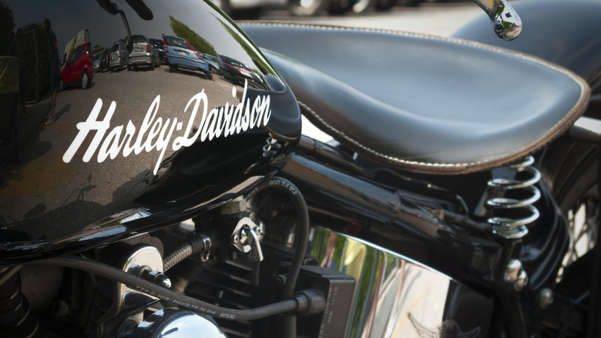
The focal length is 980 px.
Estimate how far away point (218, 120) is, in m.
0.574
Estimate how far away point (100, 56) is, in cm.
51.5
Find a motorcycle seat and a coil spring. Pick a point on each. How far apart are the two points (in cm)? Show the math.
Motorcycle seat: pixel (421, 96), depth ≈ 91.3 cm
Coil spring: pixel (515, 203), depth ≈ 88.4 cm
Offset in the image plane ≈ 12.7 cm
Depth offset = 91.3 − 88.4 = 2.9 cm
Total distance = √(offset in the image plane² + depth offset²) = √(12.7² + 2.9²) = 13.0 cm
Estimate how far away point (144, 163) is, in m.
0.541
